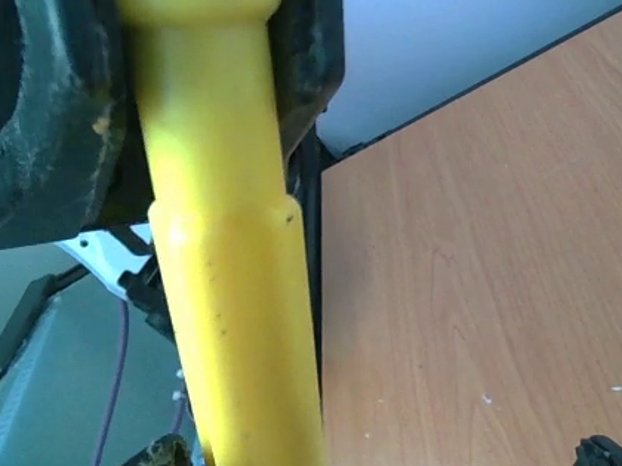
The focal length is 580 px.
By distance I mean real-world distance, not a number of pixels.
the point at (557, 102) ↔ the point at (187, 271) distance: 51.3 centimeters
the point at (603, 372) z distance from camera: 33.3 centimeters
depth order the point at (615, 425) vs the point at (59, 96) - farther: the point at (615, 425)
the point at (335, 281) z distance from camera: 54.3 centimeters
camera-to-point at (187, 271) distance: 7.3 centimeters
